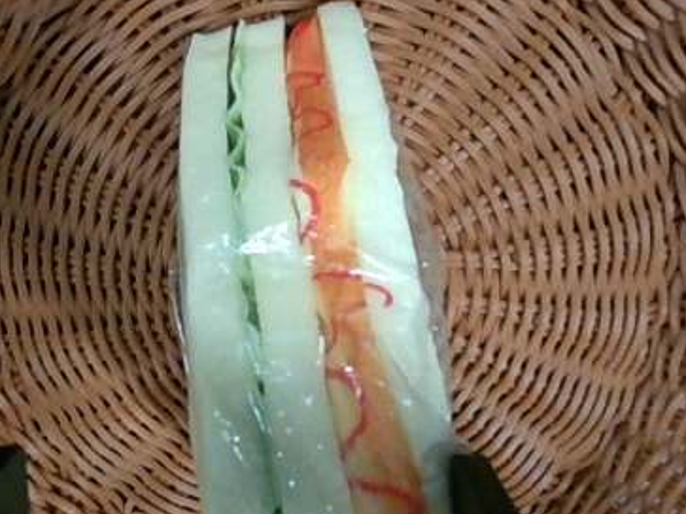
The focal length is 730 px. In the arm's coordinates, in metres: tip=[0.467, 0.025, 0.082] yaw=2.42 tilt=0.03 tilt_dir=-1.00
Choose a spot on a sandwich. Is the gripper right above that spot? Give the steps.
Sandwich: at (307, 358)
Spot straight below the gripper: (238, 468)
Offset right in the image ≈ 0.016 m
Offset up in the image ≈ 0.032 m
Image right, in the arm's axes = (cos(yaw), sin(yaw)) = (cos(2.42), sin(2.42)) = (-0.751, 0.661)
Image up, in the arm's axes = (-sin(yaw), cos(yaw)) = (-0.661, -0.751)
Move = offset right × image right + offset up × image up = 0.016 × (-0.751, 0.661) + 0.032 × (-0.661, -0.751) = (-0.033, -0.013) m
Target = tip + move = (0.467, 0.025) + (-0.033, -0.013) = (0.434, 0.012) m
Length of the move = √((-0.033)² + (-0.013)²) = 0.035 m
Lined up (within 0.02 m)? 0.035 ≥ 0.02, so no
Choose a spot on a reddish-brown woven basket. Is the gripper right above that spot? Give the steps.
Reddish-brown woven basket: at (590, 112)
Spot straight below the gripper: (238, 468)
Offset right in the image ≈ 0.099 m
Offset up in the image ≈ 0.078 m
Image right, in the arm's axes = (cos(yaw), sin(yaw)) = (cos(2.42), sin(2.42)) = (-0.751, 0.661)
Image up, in the arm's axes = (-sin(yaw), cos(yaw)) = (-0.661, -0.751)
Move = offset right × image right + offset up × image up = 0.099 × (-0.751, 0.661) + 0.078 × (-0.661, -0.751) = (-0.126, 0.007) m
Target = tip + move = (0.467, 0.025) + (-0.126, 0.007) = (0.341, 0.032) m
Length of the move = √((-0.126)² + 0.007²) = 0.126 m
Lined up (within 0.02 m)? 0.126 ≥ 0.02, so no
